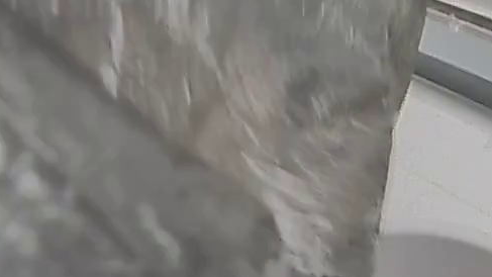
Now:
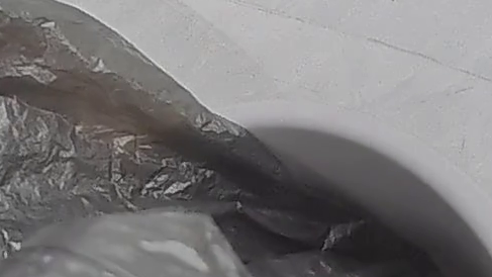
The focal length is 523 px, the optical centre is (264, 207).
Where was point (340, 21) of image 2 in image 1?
[408, 159]
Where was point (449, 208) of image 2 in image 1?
out of view
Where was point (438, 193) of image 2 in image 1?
out of view
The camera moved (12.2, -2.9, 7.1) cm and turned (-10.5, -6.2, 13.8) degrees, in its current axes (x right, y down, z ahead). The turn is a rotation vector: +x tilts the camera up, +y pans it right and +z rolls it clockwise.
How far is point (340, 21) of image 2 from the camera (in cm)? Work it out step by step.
Same point in image 1: (408, 159)
Lens distortion: too large to triangulate
Depth ≈ 46.6 cm
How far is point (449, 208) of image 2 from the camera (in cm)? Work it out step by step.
Same point in image 1: out of view, so can't triangulate
Depth ≈ 15.3 cm
